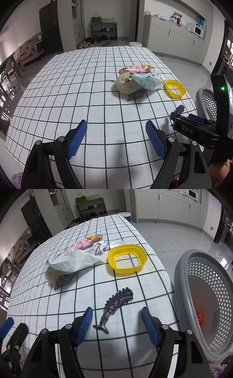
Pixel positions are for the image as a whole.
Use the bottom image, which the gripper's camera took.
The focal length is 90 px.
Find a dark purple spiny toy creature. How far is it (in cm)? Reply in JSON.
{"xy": [116, 303], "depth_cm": 12.1}
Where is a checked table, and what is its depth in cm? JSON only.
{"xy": [81, 299], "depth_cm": 14.4}
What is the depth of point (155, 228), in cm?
109.5
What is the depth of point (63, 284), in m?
0.159
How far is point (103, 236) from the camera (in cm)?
24.2
